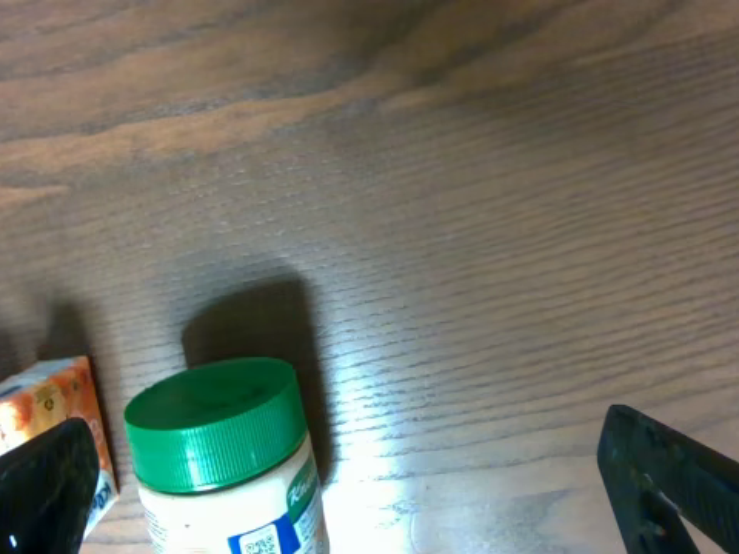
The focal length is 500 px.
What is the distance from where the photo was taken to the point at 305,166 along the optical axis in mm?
206

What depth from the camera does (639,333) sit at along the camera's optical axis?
21.8 cm

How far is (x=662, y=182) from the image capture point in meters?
0.206

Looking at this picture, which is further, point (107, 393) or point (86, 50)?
point (107, 393)

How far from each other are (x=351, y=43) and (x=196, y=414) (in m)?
0.151

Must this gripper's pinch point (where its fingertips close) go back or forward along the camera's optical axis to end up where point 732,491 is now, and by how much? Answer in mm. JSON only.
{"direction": "back", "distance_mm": 27}

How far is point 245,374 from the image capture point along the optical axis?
0.631 ft

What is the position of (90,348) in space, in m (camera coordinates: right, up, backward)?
(-0.129, -0.033, -0.221)

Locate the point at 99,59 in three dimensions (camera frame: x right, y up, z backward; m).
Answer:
(-0.112, 0.090, -0.198)

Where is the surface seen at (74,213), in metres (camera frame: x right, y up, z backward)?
(-0.129, 0.028, -0.210)

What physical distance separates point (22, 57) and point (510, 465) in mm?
275

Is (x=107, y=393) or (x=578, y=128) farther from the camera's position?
(x=107, y=393)

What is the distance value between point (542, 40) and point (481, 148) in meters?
0.046

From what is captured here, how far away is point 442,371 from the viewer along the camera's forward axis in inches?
8.73

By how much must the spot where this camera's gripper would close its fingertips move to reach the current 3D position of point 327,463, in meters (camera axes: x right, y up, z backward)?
(-0.013, -0.052, -0.135)

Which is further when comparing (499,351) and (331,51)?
(499,351)

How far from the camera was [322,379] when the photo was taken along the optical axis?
0.731ft

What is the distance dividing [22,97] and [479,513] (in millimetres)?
273

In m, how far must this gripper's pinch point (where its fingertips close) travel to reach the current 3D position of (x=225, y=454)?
0.077

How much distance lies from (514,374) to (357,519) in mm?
100

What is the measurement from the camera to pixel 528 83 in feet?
0.655

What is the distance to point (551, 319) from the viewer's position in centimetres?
21.7

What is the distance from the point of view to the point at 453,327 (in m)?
0.218

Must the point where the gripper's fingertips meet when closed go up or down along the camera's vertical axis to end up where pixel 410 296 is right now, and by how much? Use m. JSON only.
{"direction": "up", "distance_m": 0.026}
